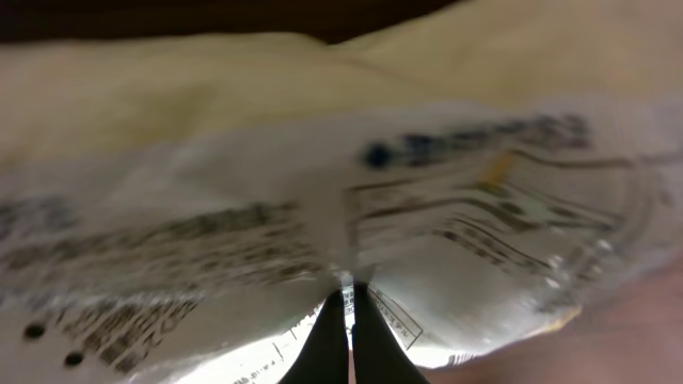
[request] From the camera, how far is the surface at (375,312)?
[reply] 76mm
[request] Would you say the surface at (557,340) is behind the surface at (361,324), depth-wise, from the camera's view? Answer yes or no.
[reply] Yes
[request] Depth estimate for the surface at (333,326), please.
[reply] 70mm
